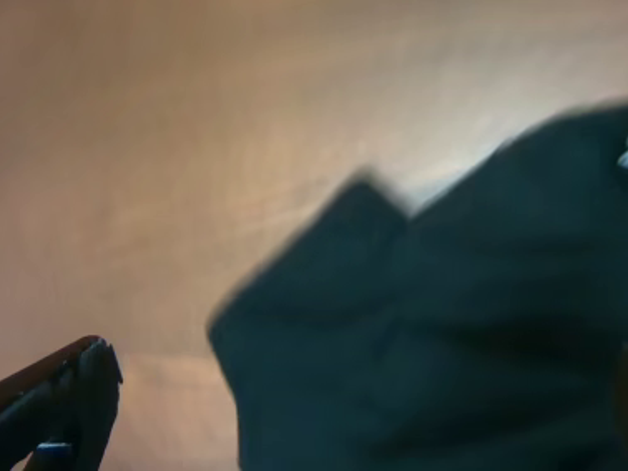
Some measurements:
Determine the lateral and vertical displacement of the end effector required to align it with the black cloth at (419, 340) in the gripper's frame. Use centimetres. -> 3.7 right and 19.1 down
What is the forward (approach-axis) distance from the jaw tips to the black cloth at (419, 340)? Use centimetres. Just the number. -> 21.9
